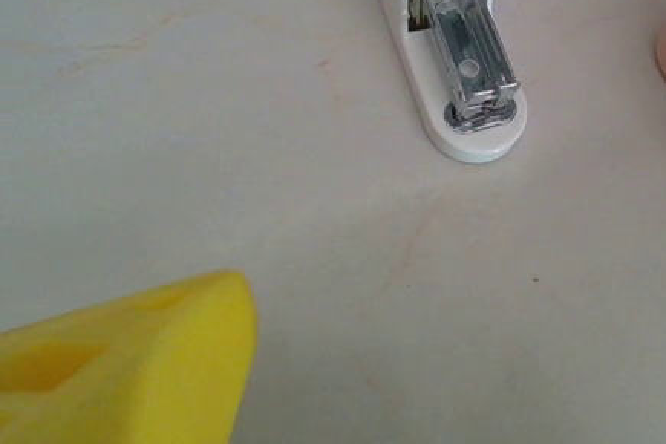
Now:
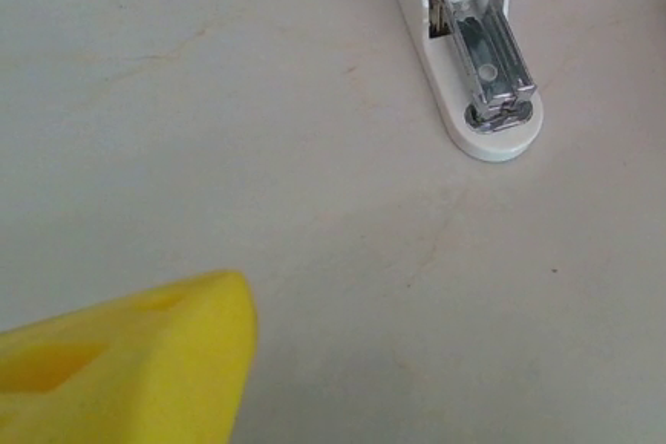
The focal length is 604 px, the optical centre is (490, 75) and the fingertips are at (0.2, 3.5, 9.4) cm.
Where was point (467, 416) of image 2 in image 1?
[444, 430]
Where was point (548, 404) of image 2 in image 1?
[529, 419]
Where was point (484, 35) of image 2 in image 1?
[466, 30]
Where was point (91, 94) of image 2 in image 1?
[43, 85]
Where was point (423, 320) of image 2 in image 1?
[397, 330]
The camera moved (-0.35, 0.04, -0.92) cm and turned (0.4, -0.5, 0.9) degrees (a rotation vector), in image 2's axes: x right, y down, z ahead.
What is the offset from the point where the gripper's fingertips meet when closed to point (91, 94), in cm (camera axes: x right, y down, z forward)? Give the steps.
Match in image 1: (43, 85)
Lens distortion: small
Without the rotation = (43, 85) rotated by (-0.4, 0.5, -0.9) degrees = (51, 96)
Shift in x = 51 - 91 = -40 px
Pixels from centre = 51 - 490 = -439 px
Depth = (focal length * move right - pixels from centre * move ahead) / shift = (604 * (-0.35) - (-439) * (-0.92)) / (-40) = (-211.4 - 403.88) / (-40) = -615.28 / (-40) = 15.4 cm
Right of the camera = (x - centre x) * depth / focal length = (91 - 490) * 15.4 / 604 = -10.2 cm
Down from the camera = (y - centre y) * depth / focal length = (94 - 75) * 15.4 / 604 = 0.5 cm
Offset = (right, down, depth) - fingertips = (-10.2, 0.5, 15.4) - (0.2, 3.5, 9.4) = (-10.4, -3.0, 6.0) cm
Between the fingers? no
